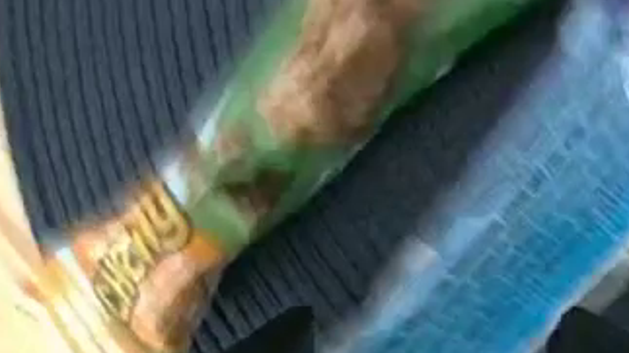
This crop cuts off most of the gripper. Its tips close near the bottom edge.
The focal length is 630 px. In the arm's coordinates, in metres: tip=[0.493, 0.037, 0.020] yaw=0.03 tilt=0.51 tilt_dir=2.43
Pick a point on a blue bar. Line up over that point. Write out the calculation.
Blue bar: at (532, 291)
Spot straight below the gripper: (455, 326)
Offset right in the picture: about 0.014 m
Offset up in the picture: about 0.007 m
Picture right, in the arm's axes = (cos(yaw), sin(yaw)) = (cos(0.03), sin(0.03)) = (1.000, 0.030)
Picture up, in the arm's axes = (-sin(yaw), cos(yaw)) = (-0.030, 1.000)
Move = offset right * picture right + offset up * picture up = 0.014 * (1.000, 0.030) + 0.007 * (-0.030, 1.000) = (0.014, 0.007) m
New position = tip + move = (0.493, 0.037) + (0.014, 0.007) = (0.507, 0.044) m
Distance to move = sqrt(0.014^2 + 0.007^2) = 0.016 m
Lined up to begin with (within 0.02 m)? 0.016 < 0.02, so yes
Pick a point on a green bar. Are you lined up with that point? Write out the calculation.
Green bar: at (316, 116)
Spot straight below the gripper: (455, 326)
Offset right in the picture: about -0.024 m
Offset up in the picture: about 0.040 m
Picture right, in the arm's axes = (cos(yaw), sin(yaw)) = (cos(0.03), sin(0.03)) = (1.000, 0.030)
Picture up, in the arm's axes = (-sin(yaw), cos(yaw)) = (-0.030, 1.000)
Move = offset right * picture right + offset up * picture up = -0.024 * (1.000, 0.030) + 0.040 * (-0.030, 1.000) = (-0.025, 0.039) m
New position = tip + move = (0.493, 0.037) + (-0.025, 0.039) = (0.468, 0.076) m
Distance to move = sqrt((-0.025)^2 + 0.039^2) = 0.046 m
Lined up (within 0.02 m)? 0.046 >= 0.02, so no
